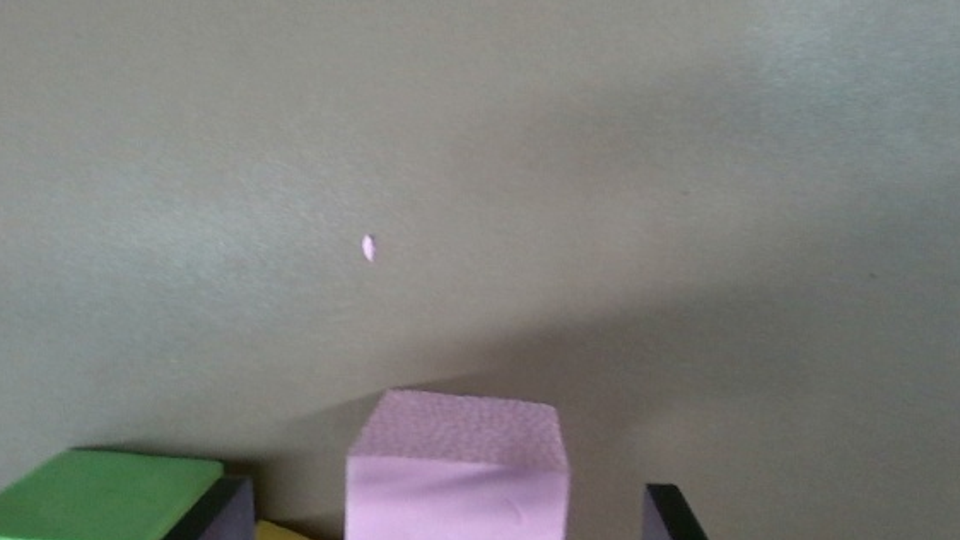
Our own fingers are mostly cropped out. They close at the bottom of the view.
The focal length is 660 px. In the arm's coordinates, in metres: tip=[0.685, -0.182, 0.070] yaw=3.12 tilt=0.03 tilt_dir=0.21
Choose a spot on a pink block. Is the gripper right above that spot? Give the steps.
Pink block: pixel (456, 477)
Spot straight below the gripper: (454, 490)
Error right in the picture ≈ 0.000 m
Error up in the picture ≈ 0.003 m
Picture right, in the arm's axes = (cos(yaw), sin(yaw)) = (cos(3.12), sin(3.12)) = (-1.000, 0.022)
Picture up, in the arm's axes = (-sin(yaw), cos(yaw)) = (-0.022, -1.000)
Move = error right * picture right + error up * picture up = 0.000 * (-1.000, 0.022) + 0.003 * (-0.022, -1.000) = (0.000, -0.003) m
Target = tip + move = (0.685, -0.182) + (0.000, -0.003) = (0.685, -0.185) m
Length of the move = sqrt(0.000^2 + (-0.003)^2) = 0.003 m
Lined up (within 0.02 m)? 0.003 < 0.02, so yes
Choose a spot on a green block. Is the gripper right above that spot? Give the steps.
Green block: pixel (93, 506)
Spot straight below the gripper: (454, 490)
Error right in the picture ≈ -0.118 m
Error up in the picture ≈ -0.017 m
Picture right, in the arm's axes = (cos(yaw), sin(yaw)) = (cos(3.12), sin(3.12)) = (-1.000, 0.022)
Picture up, in the arm's axes = (-sin(yaw), cos(yaw)) = (-0.022, -1.000)
Move = error right * picture right + error up * picture up = -0.118 * (-1.000, 0.022) + (-0.017) * (-0.022, -1.000) = (0.118, 0.014) m
Target = tip + move = (0.685, -0.182) + (0.118, 0.014) = (0.803, -0.168) m
Length of the move = sqrt(0.118^2 + 0.014^2) = 0.119 m
Lined up (within 0.02 m)? 0.119 >= 0.02, so no
